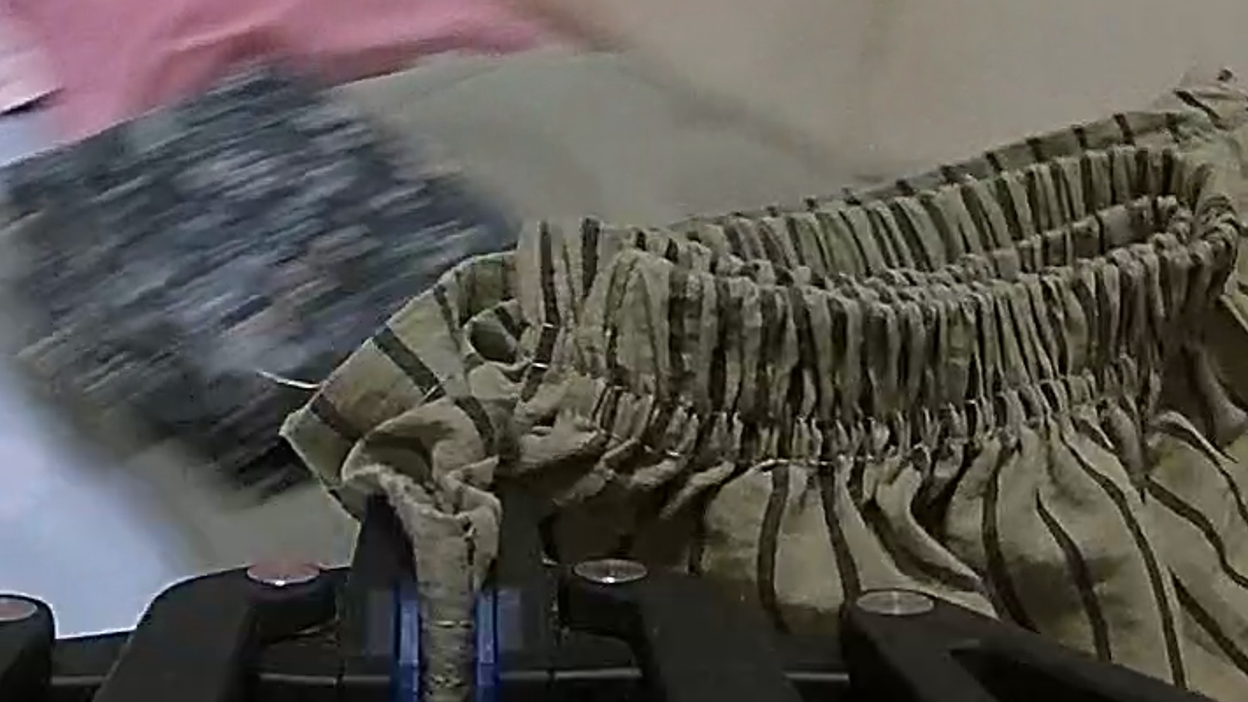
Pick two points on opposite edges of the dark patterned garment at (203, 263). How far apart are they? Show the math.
Actual size ≈ 20.0 cm
Edges: (67, 423), (344, 99)
Apparent size = √((344 − 67)² + (423 − 99)²) = 426 px
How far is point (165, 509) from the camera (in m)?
0.504
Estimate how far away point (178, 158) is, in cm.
56.3
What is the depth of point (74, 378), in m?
0.562
